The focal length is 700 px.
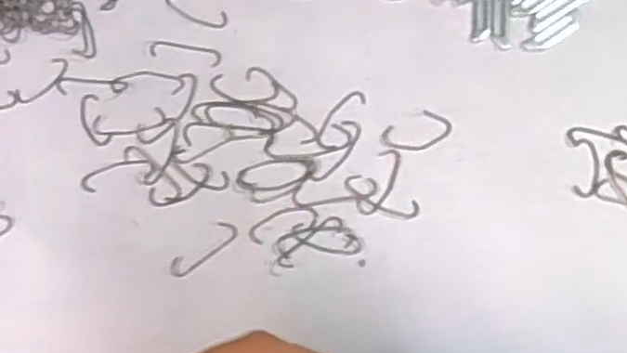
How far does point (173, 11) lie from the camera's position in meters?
0.41

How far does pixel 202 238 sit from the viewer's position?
36.5 cm

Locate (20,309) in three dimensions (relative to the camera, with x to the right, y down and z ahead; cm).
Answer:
(-15.0, 6.9, 34.0)

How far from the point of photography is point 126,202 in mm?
366

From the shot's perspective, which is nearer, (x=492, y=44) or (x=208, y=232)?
(x=208, y=232)

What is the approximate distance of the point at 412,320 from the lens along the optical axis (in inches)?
14.30

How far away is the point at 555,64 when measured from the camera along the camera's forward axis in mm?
421

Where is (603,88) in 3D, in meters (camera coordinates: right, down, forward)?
(0.159, -0.050, 0.418)

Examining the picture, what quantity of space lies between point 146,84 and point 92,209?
0.260ft

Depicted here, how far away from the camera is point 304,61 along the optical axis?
404mm

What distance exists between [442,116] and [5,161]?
24.5 cm

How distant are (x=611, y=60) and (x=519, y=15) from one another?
0.183 ft

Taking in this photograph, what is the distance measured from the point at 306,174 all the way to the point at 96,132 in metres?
0.12

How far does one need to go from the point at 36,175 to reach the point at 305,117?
0.15m

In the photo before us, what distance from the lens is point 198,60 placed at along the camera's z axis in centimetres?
39.8

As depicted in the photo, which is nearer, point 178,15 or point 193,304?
point 193,304

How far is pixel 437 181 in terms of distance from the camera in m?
0.39

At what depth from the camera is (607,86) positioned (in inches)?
16.49

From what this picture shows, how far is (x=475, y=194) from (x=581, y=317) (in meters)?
0.08

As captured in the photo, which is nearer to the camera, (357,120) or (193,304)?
(193,304)

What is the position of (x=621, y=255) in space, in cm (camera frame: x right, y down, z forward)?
(15.5, 4.0, 38.7)
